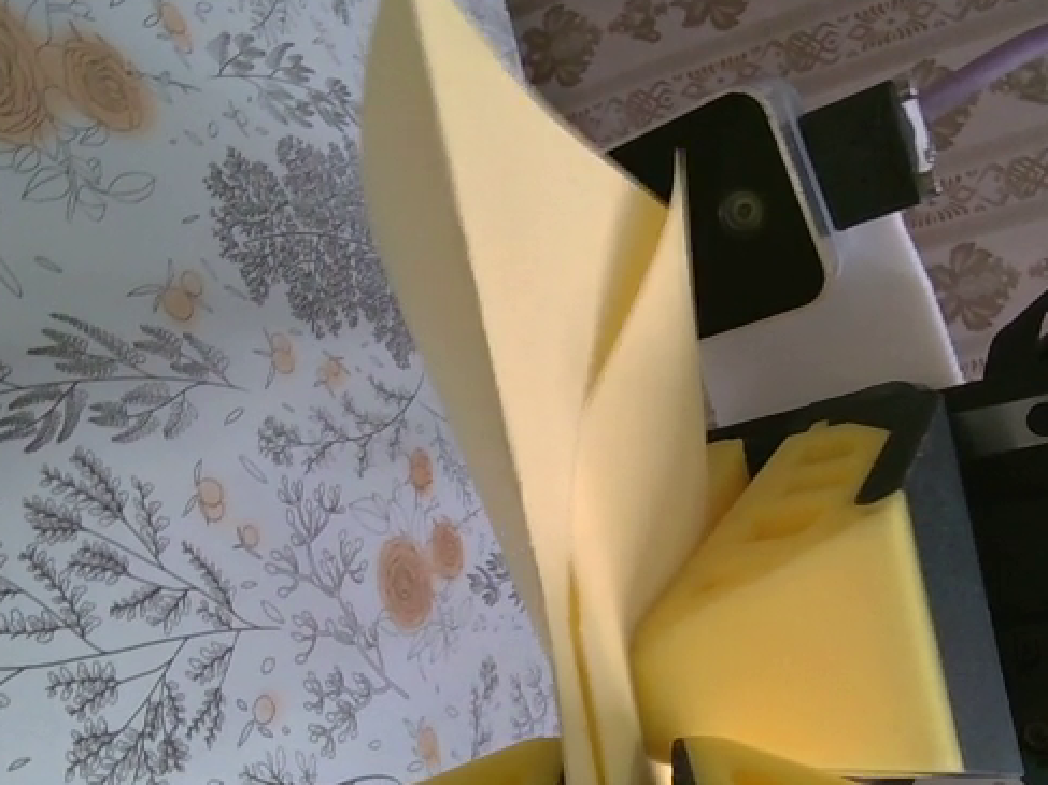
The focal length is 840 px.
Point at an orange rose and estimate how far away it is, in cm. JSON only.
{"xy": [401, 573], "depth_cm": 35.0}
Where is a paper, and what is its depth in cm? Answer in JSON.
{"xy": [541, 272], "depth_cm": 8.7}
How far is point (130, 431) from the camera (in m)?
0.234
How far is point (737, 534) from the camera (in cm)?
10.6
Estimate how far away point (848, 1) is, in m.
0.635
